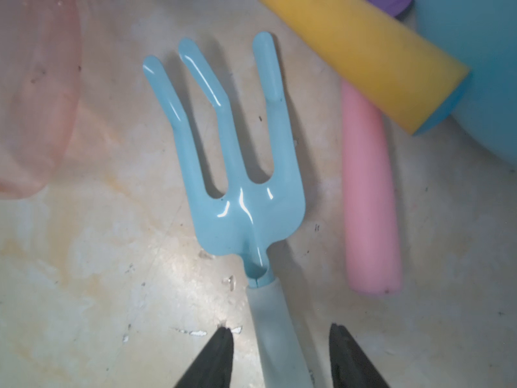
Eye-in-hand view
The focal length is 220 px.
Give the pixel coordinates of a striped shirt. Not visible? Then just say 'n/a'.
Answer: n/a
Report the horizontal and vertical correction that brings the gripper in line with the light-blue fork seen at (x=244, y=208). (in cm) Spell it out. Not visible? Then just say 'n/a'.
Answer: left by two centimetres and up by four centimetres
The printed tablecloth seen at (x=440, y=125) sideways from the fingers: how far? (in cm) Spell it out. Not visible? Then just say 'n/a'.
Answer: n/a
